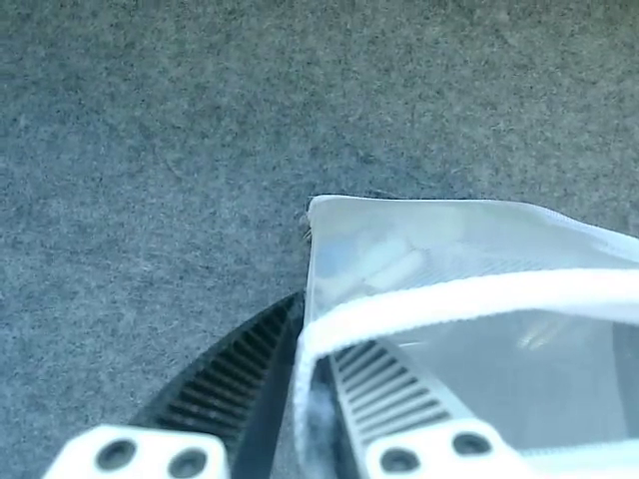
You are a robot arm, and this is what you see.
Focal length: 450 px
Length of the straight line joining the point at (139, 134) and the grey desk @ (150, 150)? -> 0.013 meters.
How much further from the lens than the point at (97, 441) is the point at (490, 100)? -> 0.230 meters.
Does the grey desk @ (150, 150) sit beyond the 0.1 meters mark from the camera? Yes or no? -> Yes.
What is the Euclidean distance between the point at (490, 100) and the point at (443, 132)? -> 0.039 meters.
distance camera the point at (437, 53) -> 0.307 meters.
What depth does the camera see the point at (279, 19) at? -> 0.308 meters.
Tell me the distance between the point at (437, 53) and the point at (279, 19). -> 0.110 meters.
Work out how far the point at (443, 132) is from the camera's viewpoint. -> 0.301 meters.
